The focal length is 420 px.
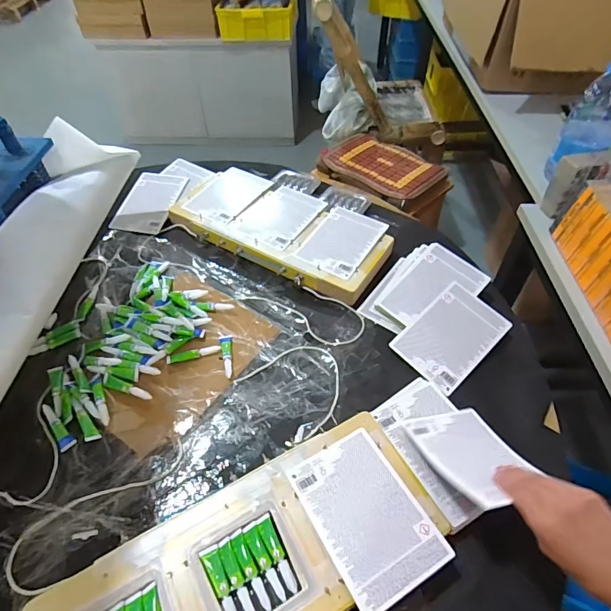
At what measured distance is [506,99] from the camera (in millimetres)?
1242

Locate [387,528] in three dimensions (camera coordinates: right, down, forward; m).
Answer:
(0.091, 0.246, 0.461)

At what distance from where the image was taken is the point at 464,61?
1399mm

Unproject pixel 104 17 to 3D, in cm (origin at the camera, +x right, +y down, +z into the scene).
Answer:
(-99.9, -143.0, 207.8)

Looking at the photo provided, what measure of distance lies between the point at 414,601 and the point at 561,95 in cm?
131.6

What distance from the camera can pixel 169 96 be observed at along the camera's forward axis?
2376mm

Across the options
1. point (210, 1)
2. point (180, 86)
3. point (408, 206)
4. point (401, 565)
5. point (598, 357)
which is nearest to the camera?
point (401, 565)

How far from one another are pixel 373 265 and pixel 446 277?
124 millimetres

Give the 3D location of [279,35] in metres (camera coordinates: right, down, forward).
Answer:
(-0.129, -1.330, 2.058)

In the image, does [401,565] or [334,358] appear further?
[334,358]

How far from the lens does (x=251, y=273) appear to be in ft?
2.552

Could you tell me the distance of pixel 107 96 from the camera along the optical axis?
239.3 centimetres

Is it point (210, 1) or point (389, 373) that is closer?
point (389, 373)

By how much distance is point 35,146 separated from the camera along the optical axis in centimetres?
62.8

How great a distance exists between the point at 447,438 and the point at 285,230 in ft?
1.517

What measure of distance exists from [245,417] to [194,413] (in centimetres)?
7.2

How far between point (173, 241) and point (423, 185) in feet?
2.387

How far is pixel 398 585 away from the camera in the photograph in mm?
426

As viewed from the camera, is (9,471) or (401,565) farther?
(9,471)

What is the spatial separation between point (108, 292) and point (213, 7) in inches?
74.85

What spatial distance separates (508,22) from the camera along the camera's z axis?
3.592 feet

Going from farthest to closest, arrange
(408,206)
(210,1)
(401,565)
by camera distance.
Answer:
(210,1), (408,206), (401,565)

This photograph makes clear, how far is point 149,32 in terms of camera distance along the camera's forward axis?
84.03 inches
